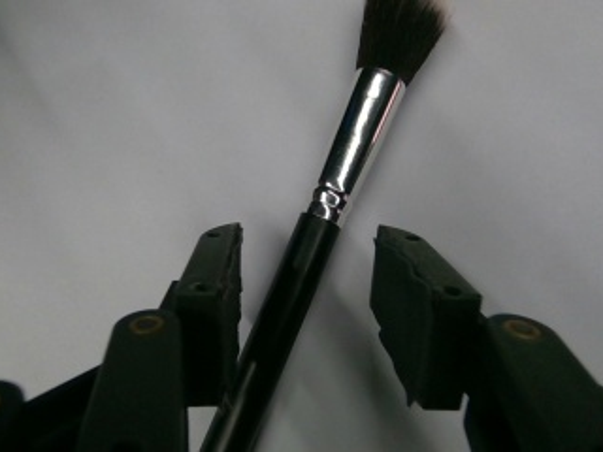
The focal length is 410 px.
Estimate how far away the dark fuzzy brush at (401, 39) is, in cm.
12.0
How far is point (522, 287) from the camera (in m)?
0.111
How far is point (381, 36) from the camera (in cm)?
11.8
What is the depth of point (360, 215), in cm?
12.0
